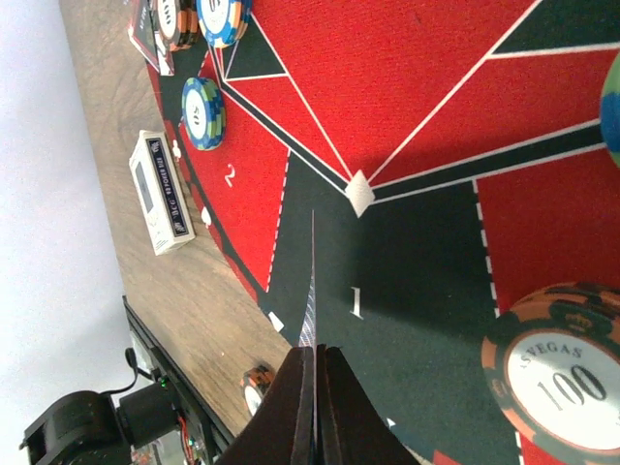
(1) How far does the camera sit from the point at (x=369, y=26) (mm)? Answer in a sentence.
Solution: The point at (x=369, y=26) has a depth from the camera of 118 mm.
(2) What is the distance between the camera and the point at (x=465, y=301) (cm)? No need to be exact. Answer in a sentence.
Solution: The point at (x=465, y=301) is at a depth of 11 cm.
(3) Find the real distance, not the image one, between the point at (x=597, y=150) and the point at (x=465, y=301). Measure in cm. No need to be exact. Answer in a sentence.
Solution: The segment joining the point at (x=597, y=150) and the point at (x=465, y=301) has a length of 5 cm.
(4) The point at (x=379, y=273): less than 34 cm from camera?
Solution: yes
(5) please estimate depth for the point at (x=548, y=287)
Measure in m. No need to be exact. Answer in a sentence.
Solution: From the viewpoint of this photo, the point at (x=548, y=287) is 0.09 m away.
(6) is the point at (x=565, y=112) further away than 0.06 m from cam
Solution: yes
